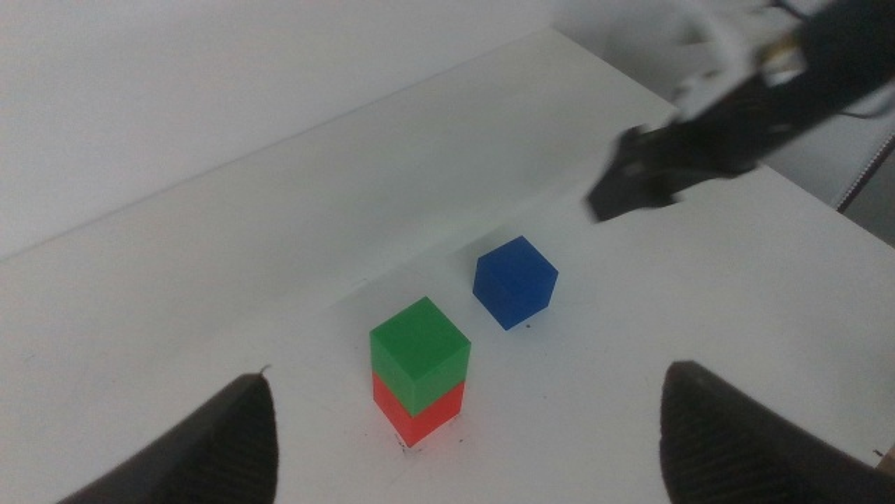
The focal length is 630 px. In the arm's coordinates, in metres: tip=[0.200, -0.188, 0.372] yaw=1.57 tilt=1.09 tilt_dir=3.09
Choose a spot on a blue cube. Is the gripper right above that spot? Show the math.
Blue cube: pixel (518, 275)
Where the gripper would land: below the picture
Gap right in the picture ≈ 0.075 m
Gap up in the picture ≈ 0.271 m
Picture right, in the arm's axes = (cos(yaw), sin(yaw)) = (cos(1.57), sin(1.57)) = (0.001, 1.000)
Picture up, in the arm's axes = (-sin(yaw), cos(yaw)) = (-1.000, 0.001)
Move = gap right × picture right + gap up × picture up = 0.075 × (0.001, 1.000) + 0.271 × (-1.000, 0.001) = (-0.271, 0.075) m
Goal = tip + move = (0.200, -0.188) + (-0.271, 0.075) = (-0.071, -0.113) m
Distance to move = √((-0.271)² + 0.075²) = 0.281 m
Lined up (within 0.02 m)? 0.281 ≥ 0.02, so no
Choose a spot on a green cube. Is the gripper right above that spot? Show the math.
Green cube: pixel (421, 345)
Where the gripper would land: below the picture
Gap right in the picture ≈ -0.006 m
Gap up in the picture ≈ 0.170 m
Picture right, in the arm's axes = (cos(yaw), sin(yaw)) = (cos(1.57), sin(1.57)) = (0.001, 1.000)
Picture up, in the arm's axes = (-sin(yaw), cos(yaw)) = (-1.000, 0.001)
Move = gap right × picture right + gap up × picture up = -0.006 × (0.001, 1.000) + 0.170 × (-1.000, 0.001) = (-0.170, -0.006) m
Goal = tip + move = (0.200, -0.188) + (-0.170, -0.006) = (0.030, -0.194) m
Distance to move = √((-0.170)² + (-0.006)²) = 0.170 m
Lined up (within 0.02 m)? 0.170 ≥ 0.02, so no
